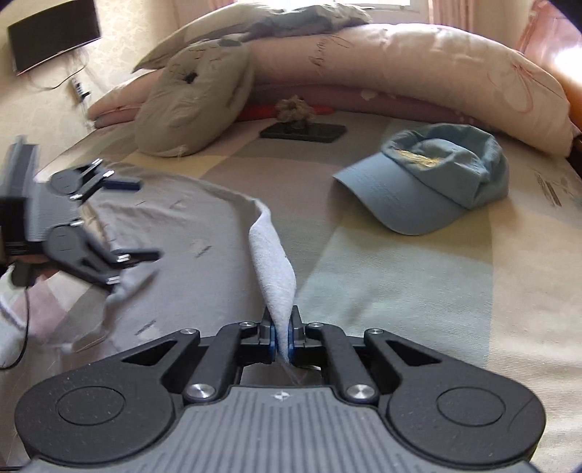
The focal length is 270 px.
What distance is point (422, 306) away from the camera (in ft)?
0.661

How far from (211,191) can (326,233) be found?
0.188 m

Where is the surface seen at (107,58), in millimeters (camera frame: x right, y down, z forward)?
(-1367, -1493, 1374)

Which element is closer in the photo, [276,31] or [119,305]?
[119,305]

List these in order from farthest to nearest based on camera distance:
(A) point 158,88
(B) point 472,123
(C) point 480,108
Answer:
(A) point 158,88
(B) point 472,123
(C) point 480,108

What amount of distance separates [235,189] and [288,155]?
112 millimetres

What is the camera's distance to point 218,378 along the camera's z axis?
0.202 feet

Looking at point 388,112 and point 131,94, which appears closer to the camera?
point 388,112

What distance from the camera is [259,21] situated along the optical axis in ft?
1.648

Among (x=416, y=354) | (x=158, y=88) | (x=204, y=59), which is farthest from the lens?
(x=158, y=88)

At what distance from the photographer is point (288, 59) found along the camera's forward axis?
0.489 metres

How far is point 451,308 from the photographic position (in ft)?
0.635

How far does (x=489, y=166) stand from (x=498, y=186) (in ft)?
0.096

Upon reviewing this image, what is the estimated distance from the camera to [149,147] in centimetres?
53.3

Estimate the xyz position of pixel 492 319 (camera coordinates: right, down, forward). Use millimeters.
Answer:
(180, 60, 175)

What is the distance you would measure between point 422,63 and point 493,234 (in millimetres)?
373

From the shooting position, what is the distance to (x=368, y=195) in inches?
10.67

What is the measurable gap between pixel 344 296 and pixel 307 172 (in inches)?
8.28

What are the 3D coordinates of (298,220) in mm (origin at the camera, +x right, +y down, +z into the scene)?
(18, -33, 299)

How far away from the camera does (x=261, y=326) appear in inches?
4.24

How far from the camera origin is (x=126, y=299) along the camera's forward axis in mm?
245

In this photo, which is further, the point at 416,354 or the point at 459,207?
the point at 459,207

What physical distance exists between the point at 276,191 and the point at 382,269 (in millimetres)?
174
